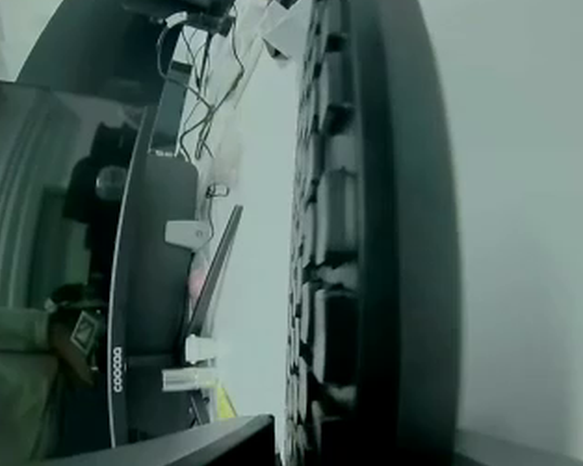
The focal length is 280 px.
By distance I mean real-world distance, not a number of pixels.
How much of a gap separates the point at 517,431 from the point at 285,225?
6.93 inches

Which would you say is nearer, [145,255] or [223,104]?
[145,255]

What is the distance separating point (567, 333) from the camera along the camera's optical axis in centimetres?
5.4

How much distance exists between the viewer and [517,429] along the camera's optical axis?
5.7 cm

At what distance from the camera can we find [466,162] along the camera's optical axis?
91mm

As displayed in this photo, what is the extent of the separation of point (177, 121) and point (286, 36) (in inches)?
29.62

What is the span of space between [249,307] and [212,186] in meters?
0.218

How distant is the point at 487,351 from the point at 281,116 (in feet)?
0.757

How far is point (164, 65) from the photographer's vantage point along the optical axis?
2.277 ft

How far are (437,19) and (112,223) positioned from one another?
0.327 metres

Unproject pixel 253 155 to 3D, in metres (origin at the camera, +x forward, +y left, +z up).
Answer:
(0.281, 0.038, 0.078)

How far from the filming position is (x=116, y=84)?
2.036 feet

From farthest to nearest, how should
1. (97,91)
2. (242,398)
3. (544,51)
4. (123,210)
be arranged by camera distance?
1. (97,91)
2. (123,210)
3. (242,398)
4. (544,51)

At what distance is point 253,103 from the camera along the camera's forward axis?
1.031 ft

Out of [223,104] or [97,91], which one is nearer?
[223,104]

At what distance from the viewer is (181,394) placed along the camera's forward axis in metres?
0.332

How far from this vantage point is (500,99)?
81 mm

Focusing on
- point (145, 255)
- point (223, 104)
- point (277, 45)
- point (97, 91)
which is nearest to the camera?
point (277, 45)

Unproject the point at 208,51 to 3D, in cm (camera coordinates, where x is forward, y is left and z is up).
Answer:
(74.2, 24.2, 52.5)

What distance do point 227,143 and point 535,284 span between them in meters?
0.370

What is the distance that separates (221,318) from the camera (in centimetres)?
29.5

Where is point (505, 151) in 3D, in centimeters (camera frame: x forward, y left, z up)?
(7.8, -7.1, 3.0)

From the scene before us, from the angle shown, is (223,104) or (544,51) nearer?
(544,51)
